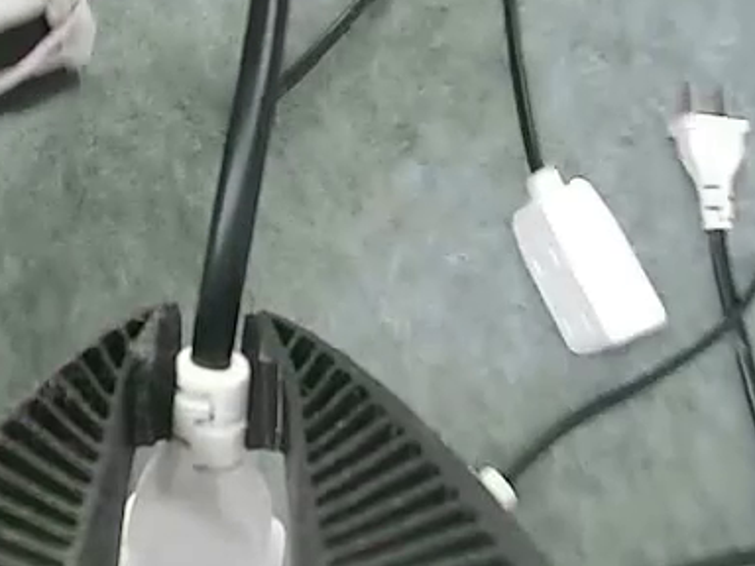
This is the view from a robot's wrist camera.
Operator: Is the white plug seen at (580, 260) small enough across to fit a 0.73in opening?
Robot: no
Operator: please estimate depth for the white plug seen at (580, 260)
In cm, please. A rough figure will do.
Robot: approximately 27cm
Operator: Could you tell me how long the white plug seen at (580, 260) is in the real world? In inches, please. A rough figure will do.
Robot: approximately 2in
